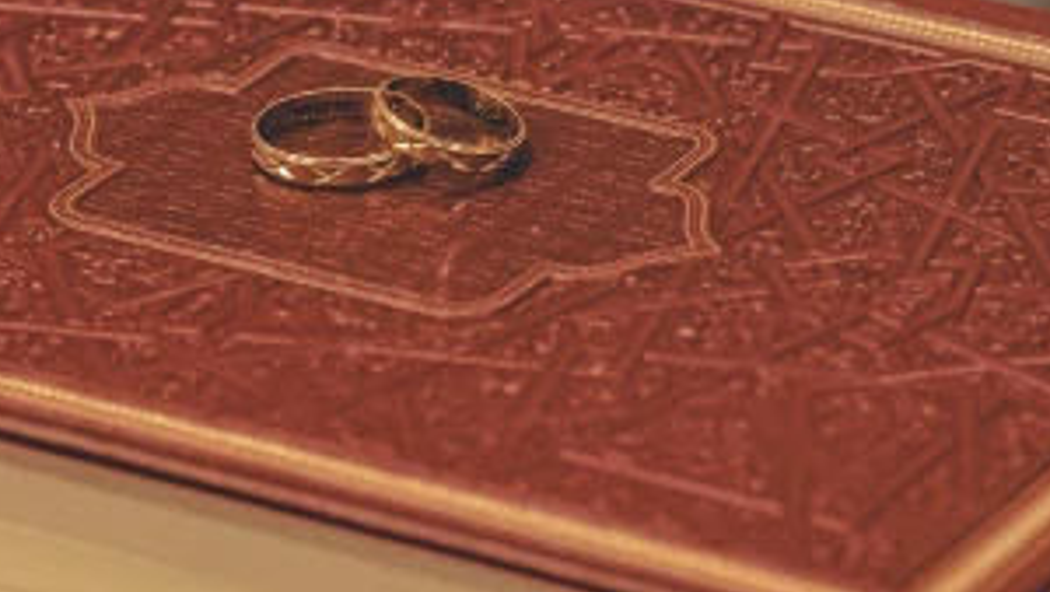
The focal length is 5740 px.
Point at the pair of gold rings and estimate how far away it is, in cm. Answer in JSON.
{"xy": [390, 134], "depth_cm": 70.0}
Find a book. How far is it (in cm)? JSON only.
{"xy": [439, 411], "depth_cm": 64.9}
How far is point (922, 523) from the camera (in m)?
0.627
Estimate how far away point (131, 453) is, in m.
0.645
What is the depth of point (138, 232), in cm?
68.9
